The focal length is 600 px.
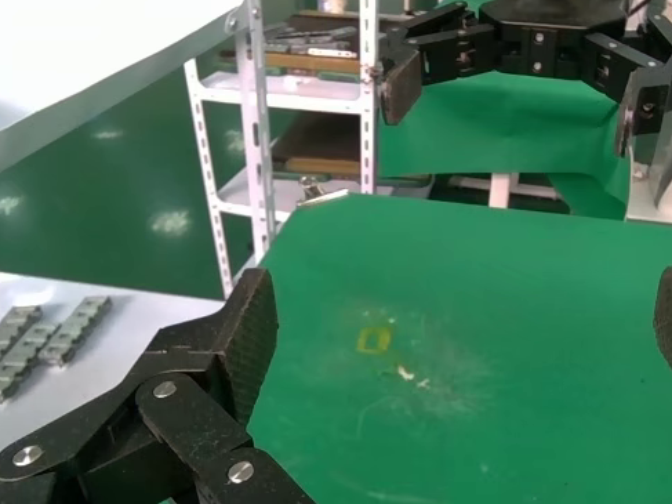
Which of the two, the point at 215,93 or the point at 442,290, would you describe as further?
the point at 215,93

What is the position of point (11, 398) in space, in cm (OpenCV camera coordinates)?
(-34.3, 15.7, 69.7)

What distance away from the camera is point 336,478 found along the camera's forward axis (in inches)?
18.13

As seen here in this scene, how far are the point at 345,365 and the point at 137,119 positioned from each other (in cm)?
281.2

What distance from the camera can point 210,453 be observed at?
3.73 inches

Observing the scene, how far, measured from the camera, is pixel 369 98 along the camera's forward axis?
1.376 meters

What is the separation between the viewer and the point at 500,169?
53.95 inches

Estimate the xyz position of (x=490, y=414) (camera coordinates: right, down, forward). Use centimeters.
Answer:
(13.3, 14.0, 50.3)

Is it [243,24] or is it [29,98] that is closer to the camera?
[29,98]

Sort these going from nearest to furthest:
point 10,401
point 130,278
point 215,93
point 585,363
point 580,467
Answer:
point 580,467
point 585,363
point 10,401
point 215,93
point 130,278

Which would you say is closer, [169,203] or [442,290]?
[442,290]

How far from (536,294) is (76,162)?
250.1cm

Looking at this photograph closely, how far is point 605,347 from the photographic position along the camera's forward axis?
56.2cm

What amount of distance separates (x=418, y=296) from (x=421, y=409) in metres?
0.154

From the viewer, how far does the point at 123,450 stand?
4.13 inches

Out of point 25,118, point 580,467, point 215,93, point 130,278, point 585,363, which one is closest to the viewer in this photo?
point 25,118

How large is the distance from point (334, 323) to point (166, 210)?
1902mm

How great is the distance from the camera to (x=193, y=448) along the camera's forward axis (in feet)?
0.315

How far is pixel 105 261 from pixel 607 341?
1863 mm

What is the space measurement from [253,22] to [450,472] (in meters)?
0.432

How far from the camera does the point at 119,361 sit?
29.04 inches

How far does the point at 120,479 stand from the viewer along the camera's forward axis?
4.13 inches

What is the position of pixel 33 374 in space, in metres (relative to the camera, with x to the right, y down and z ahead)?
(-0.333, 0.137, 0.725)
